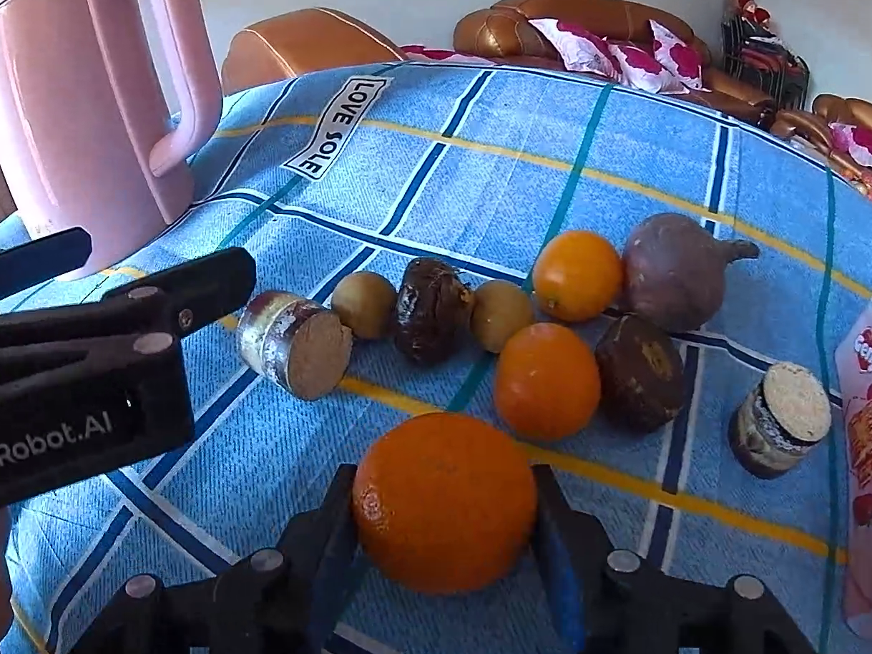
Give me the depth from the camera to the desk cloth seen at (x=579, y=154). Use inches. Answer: Depth: 8.4in.
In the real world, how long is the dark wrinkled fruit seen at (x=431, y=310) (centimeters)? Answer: 3.7cm or so.
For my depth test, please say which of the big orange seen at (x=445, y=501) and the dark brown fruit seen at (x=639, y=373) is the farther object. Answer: The dark brown fruit, it's more distant.
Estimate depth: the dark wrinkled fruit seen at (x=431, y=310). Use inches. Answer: That's 5.6in.
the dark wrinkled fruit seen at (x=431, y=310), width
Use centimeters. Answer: The dark wrinkled fruit seen at (x=431, y=310): about 2.6cm.
